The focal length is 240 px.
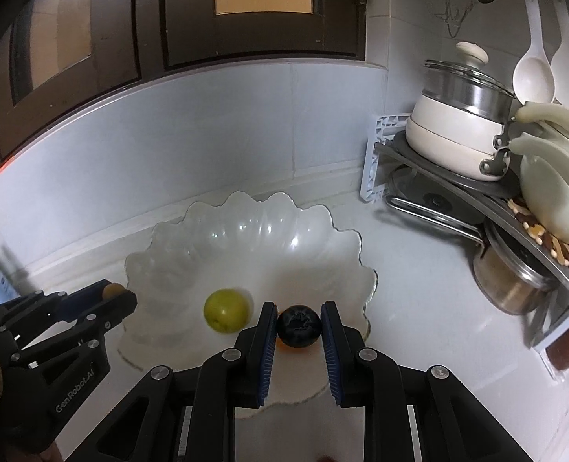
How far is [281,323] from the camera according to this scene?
4.20 inches

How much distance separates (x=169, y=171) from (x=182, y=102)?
10.4cm

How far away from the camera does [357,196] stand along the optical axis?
45.3 centimetres

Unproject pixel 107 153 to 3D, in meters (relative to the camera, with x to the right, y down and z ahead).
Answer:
(-0.251, -0.113, 0.262)

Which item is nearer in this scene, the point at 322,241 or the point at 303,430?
the point at 303,430

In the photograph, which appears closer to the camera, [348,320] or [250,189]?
[348,320]

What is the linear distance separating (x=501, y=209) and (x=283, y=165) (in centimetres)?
33.4

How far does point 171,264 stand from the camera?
29.8cm

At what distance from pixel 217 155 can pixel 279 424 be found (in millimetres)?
350

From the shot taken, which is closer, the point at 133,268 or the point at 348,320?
the point at 348,320

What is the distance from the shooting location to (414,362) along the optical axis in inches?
8.20

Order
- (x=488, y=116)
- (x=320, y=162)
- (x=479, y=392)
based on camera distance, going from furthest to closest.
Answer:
1. (x=320, y=162)
2. (x=488, y=116)
3. (x=479, y=392)

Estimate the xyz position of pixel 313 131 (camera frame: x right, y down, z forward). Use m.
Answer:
(0.046, -0.164, 0.373)

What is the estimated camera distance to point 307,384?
16.2 centimetres

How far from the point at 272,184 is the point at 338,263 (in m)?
0.19

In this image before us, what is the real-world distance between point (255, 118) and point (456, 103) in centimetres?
27.9

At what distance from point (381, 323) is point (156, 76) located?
467 mm

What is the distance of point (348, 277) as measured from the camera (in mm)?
255

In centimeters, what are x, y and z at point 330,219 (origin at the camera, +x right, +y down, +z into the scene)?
(5.7, -1.5, 29.9)

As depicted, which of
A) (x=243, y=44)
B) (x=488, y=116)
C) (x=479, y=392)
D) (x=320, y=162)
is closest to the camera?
(x=479, y=392)

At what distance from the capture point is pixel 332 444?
154mm

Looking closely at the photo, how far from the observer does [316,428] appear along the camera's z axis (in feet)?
0.55

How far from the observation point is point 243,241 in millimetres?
334
